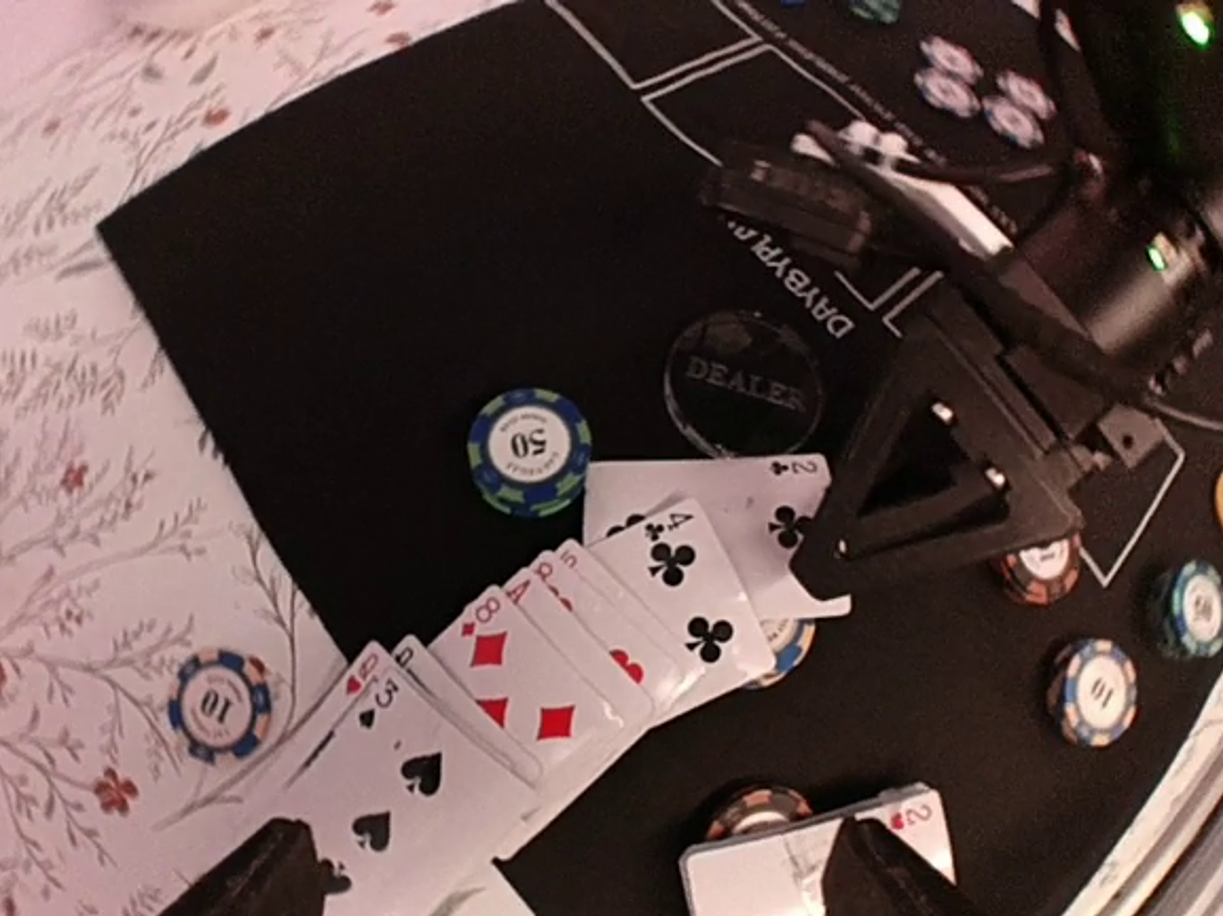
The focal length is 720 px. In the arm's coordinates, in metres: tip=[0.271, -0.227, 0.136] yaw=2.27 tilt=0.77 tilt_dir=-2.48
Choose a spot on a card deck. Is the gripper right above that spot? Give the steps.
Card deck: pixel (669, 559)
Spot straight below the gripper: (561, 794)
Offset right in the image ≈ 0.033 m
Offset up in the image ≈ 0.072 m
Image right, in the arm's axes = (cos(yaw), sin(yaw)) = (cos(2.27), sin(2.27)) = (-0.644, 0.765)
Image up, in the arm's axes = (-sin(yaw), cos(yaw)) = (-0.765, -0.644)
Move = offset right × image right + offset up × image up = 0.033 × (-0.644, 0.765) + 0.072 × (-0.765, -0.644) = (-0.076, -0.021) m
Target = tip + move = (0.271, -0.227) + (-0.076, -0.021) = (0.195, -0.248) m
Length of the move = √((-0.076)² + (-0.021)²) = 0.079 m
Lined up (within 0.02 m)? 0.079 ≥ 0.02, so no
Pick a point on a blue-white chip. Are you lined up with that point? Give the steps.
Blue-white chip: pixel (223, 697)
Spot straight below the gripper: (561, 794)
Offset right in the image ≈ -0.116 m
Offset up in the image ≈ 0.025 m
Image right, in the arm's axes = (cos(yaw), sin(yaw)) = (cos(2.27), sin(2.27)) = (-0.644, 0.765)
Image up, in the arm's axes = (-sin(yaw), cos(yaw)) = (-0.765, -0.644)
Move = offset right × image right + offset up × image up = -0.116 × (-0.644, 0.765) + 0.025 × (-0.765, -0.644) = (0.056, -0.105) m
Target = tip + move = (0.271, -0.227) + (0.056, -0.105) = (0.327, -0.332) m
Length of the move = √(0.056² + (-0.105)²) = 0.119 m
Lined up (within 0.02 m)? 0.119 ≥ 0.02, so no
